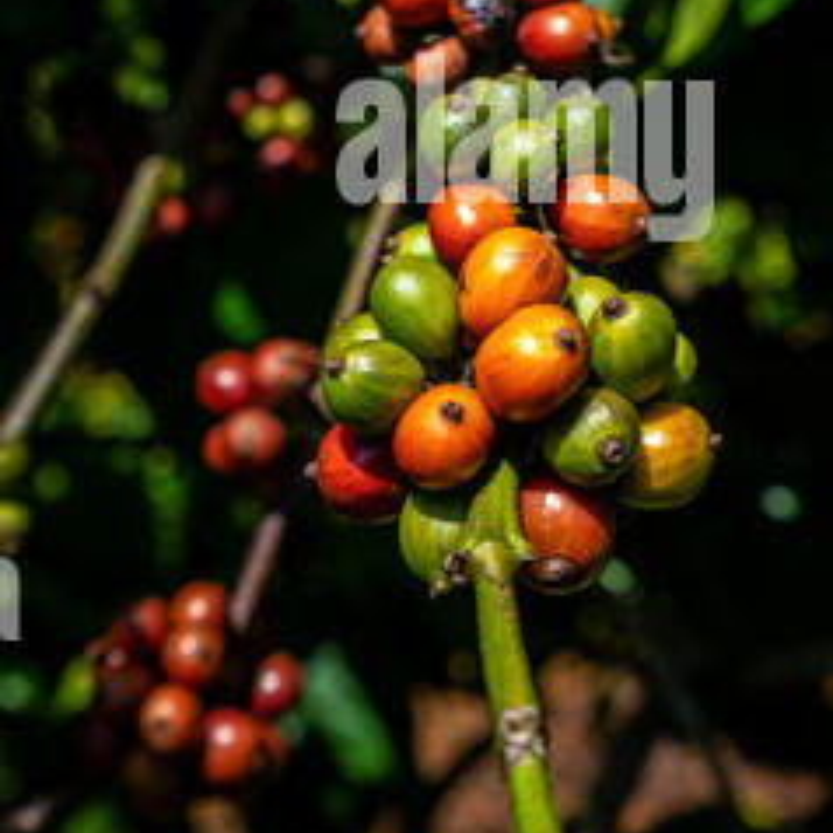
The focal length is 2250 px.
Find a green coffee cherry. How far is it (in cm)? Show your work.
Position in the image: (635, 344)
Opposite edges: (631, 292), (635, 400)
Apparent span = √((635 - 631)² + (400 - 292)²) = 108 px
Actual span ≈ 1.3 cm
Distance from the camera = focal length · actual span / apparent span = 2250 · 1.3 / 108 = 27.1 cm
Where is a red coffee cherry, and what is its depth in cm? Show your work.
Position in the image: (565, 533)
Opposite edges: (551, 470), (572, 589)
Apparent span = √((572 - 551)² + (589 - 470)²) = 121 px
Actual span ≈ 1.4 cm
Distance from the camera = focal length · actual span / apparent span = 2250 · 1.4 / 121 = 26.0 cm
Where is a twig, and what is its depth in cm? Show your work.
Position in the image: (299, 470)
Opposite edges: (239, 631), (393, 187)
Apparent span = √((393 - 239)² + (631 - 187)²) = 470 px
Actual span ≈ 7.3 cm
Distance from the camera = focal length · actual span / apparent span = 2250 · 7.3 / 470 = 34.9 cm
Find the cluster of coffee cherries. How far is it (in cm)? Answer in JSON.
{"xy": [505, 285], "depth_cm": 26.6}
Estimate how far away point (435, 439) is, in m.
0.258
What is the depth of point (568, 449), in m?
0.261
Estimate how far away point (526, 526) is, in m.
0.261
